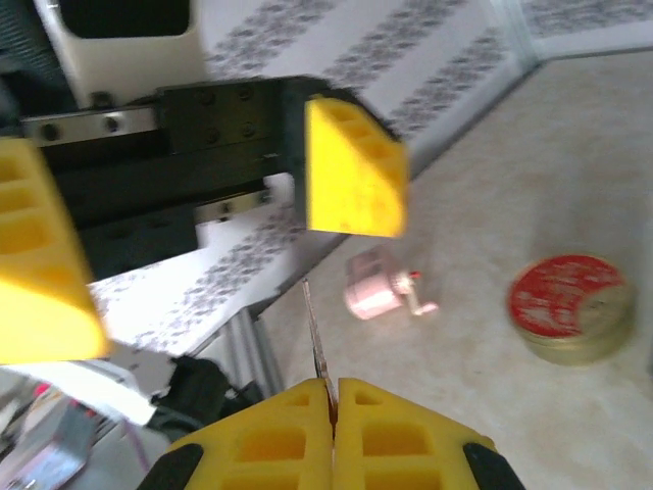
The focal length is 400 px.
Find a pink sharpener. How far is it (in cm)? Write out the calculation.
Location: (381, 294)
Opposite edges: (385, 247), (391, 311)
Span in pixels = sqrt((391 - 385)**2 + (311 - 247)**2) = 64 px
True span ~ 8.5 cm
Distance = focal length * true span / span in pixels = 400 * 8.5 / 64 = 53.1 cm
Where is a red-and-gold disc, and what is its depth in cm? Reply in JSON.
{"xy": [566, 307], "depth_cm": 33.4}
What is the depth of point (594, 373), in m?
0.32
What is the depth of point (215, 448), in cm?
6.2
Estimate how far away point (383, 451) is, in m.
0.07
